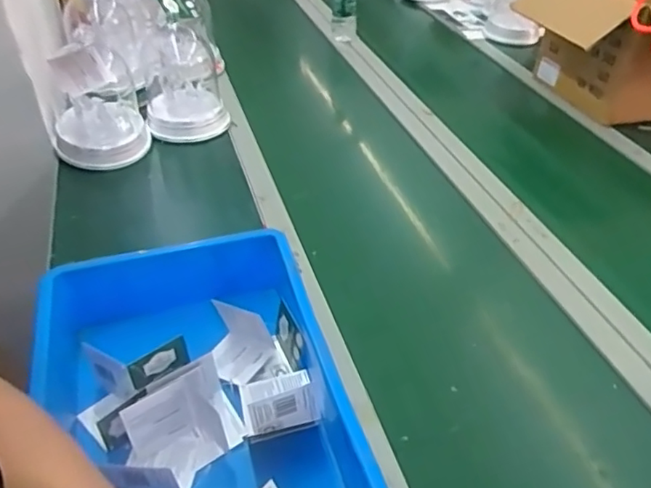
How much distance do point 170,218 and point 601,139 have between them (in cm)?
85.4

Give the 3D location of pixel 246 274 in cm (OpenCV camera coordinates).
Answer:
(-9.9, 3.9, 72.3)

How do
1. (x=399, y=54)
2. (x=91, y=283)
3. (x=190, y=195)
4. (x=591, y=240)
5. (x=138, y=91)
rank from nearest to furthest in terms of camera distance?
(x=91, y=283) → (x=190, y=195) → (x=591, y=240) → (x=138, y=91) → (x=399, y=54)

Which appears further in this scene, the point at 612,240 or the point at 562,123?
the point at 562,123

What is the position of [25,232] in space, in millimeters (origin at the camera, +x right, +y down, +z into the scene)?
(-530, -20, 1046)

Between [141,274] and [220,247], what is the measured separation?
0.096 m

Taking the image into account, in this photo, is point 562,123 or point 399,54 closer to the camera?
point 562,123

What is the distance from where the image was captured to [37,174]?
3.218 feet

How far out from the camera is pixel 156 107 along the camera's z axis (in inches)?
41.63

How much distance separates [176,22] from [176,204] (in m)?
0.320

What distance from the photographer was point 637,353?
672mm

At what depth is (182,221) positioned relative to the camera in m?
0.935

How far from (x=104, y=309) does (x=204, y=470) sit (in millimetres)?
247

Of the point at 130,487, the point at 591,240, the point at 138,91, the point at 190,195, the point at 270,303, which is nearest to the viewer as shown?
the point at 130,487

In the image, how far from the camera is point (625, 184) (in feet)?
3.469

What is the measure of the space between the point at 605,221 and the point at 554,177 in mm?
155

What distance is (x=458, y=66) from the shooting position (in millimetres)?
1846

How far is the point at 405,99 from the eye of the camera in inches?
49.79

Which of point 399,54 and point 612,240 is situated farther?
point 399,54

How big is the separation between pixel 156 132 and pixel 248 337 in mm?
523

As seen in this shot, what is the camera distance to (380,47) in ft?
6.595

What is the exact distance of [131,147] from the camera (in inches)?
38.55

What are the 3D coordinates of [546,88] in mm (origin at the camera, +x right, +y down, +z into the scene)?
(516, -364, 1287)
